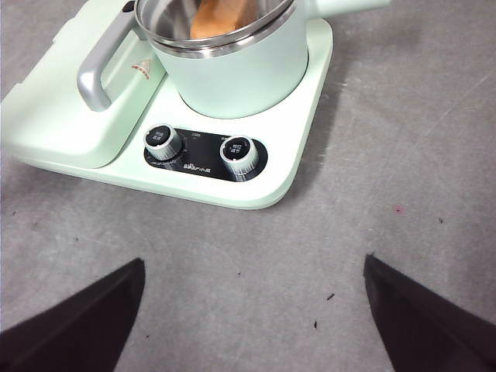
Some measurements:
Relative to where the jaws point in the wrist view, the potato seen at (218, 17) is 9.9 cm up.
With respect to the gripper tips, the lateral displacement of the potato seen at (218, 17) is 3.3 cm left.
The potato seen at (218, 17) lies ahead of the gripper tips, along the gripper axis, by 25.4 cm.
